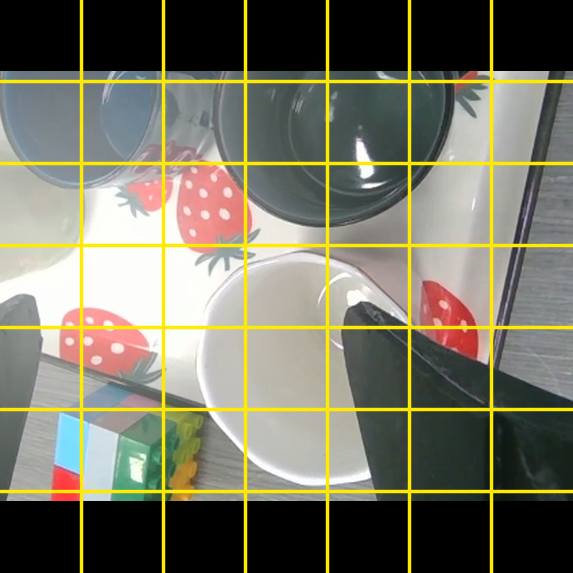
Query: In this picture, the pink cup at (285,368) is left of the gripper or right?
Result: Pretty sure it's right.
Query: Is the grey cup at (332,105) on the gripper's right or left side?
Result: right
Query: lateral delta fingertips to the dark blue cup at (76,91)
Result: It comes to 6.5 centimetres left.
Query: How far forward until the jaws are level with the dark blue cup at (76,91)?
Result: Around 18.6 centimetres to go.
